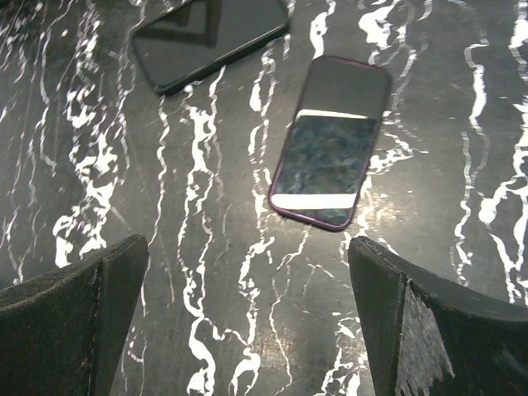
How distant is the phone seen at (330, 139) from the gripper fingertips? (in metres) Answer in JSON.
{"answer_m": 0.191}
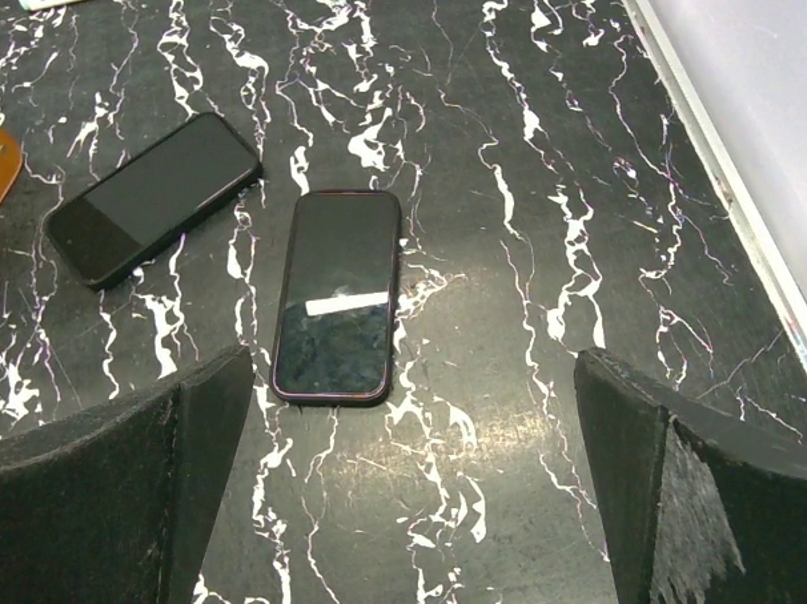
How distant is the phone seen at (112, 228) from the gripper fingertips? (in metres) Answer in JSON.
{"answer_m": 0.349}
